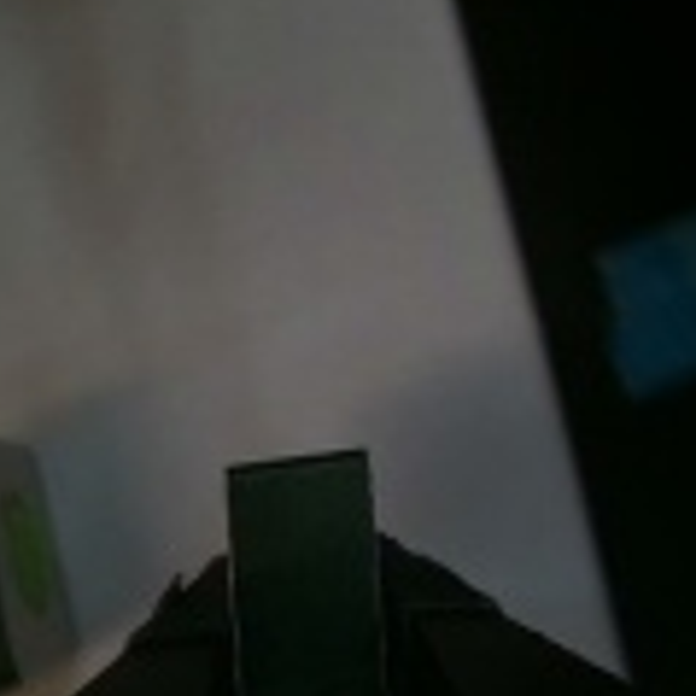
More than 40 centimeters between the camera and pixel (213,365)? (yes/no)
No.
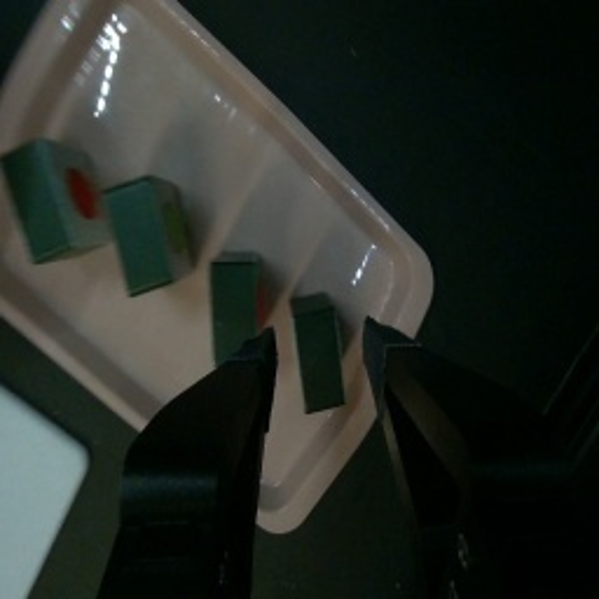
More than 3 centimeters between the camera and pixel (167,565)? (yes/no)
Yes.
